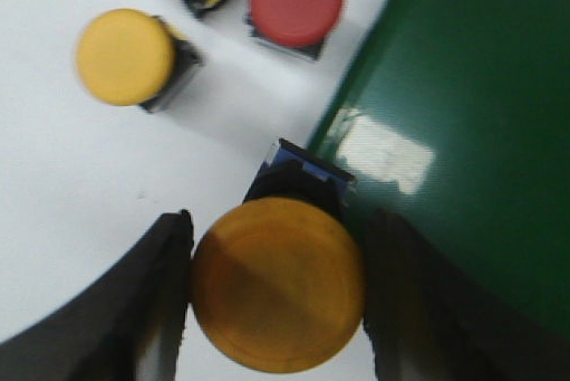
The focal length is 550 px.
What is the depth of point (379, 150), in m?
0.219
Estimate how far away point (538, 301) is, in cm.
21.9
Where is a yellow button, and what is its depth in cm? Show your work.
Position in the image: (126, 49)
Opposite edges: (82, 35), (168, 78)
Apparent size = sqrt((168 - 82)^2 + (78 - 35)^2) = 96 px
Real size: about 3.7 cm
Depth = focal length * real size / apparent size = 550 * 3.7 / 96 = 21.2 cm
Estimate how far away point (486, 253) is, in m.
0.219
